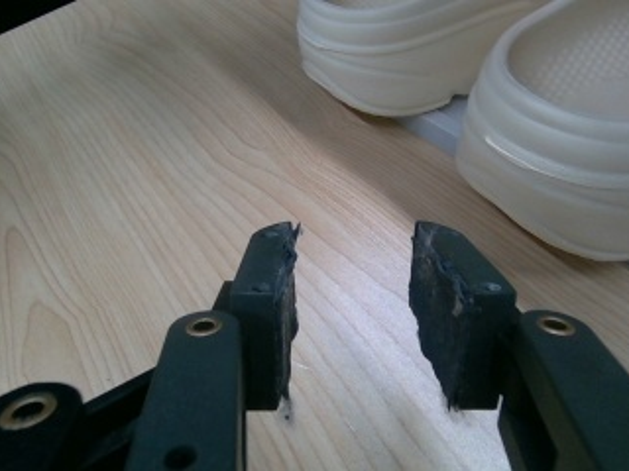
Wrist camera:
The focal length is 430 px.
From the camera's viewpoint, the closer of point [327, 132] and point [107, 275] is point [107, 275].
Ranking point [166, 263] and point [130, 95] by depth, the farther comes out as point [130, 95].
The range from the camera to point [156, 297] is 0.18 metres.
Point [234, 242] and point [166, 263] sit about 0.03 metres from each other.
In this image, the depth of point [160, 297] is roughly 0.18 metres.
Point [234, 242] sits 0.20 metres from the camera.
